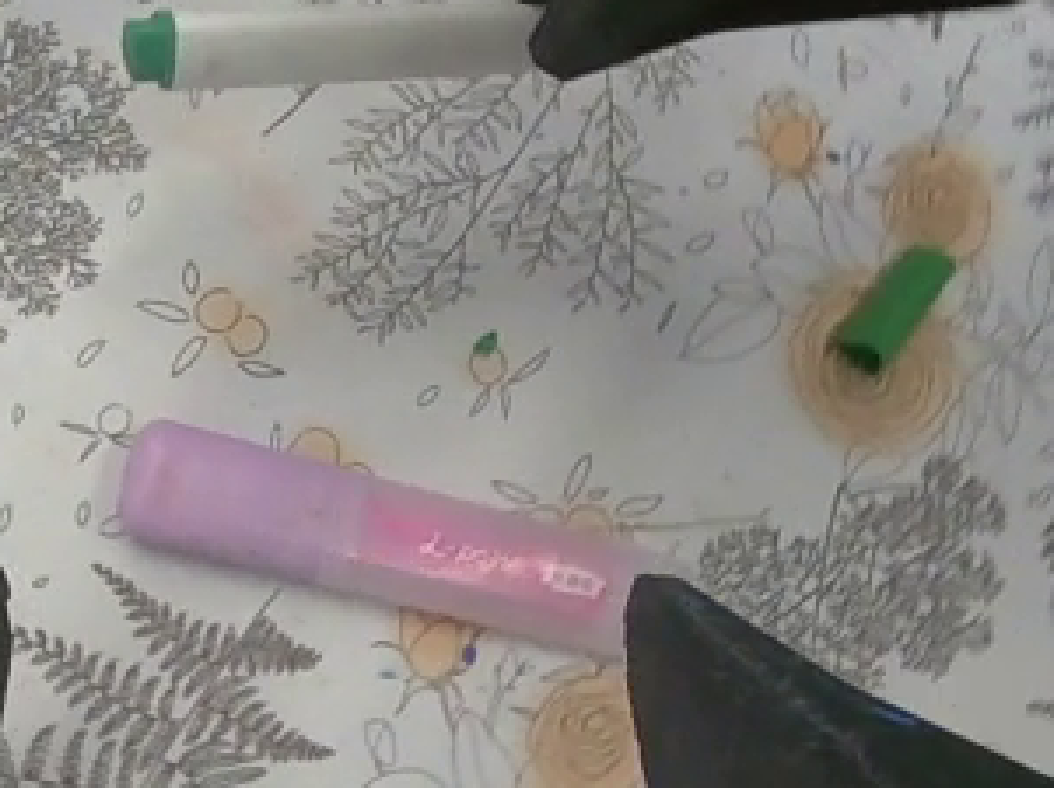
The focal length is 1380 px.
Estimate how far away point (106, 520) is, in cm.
27.9
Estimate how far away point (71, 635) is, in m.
0.275
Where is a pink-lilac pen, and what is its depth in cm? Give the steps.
Pixel: (208, 495)
Edges: (380, 600), (409, 488)
Apparent size = √((409 − 380)² + (600 − 488)²) = 116 px
Actual size ≈ 2.3 cm
Distance = focal length × actual size ÷ apparent size = 1380 × 2.3 ÷ 116 = 27.4 cm
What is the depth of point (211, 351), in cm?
28.7
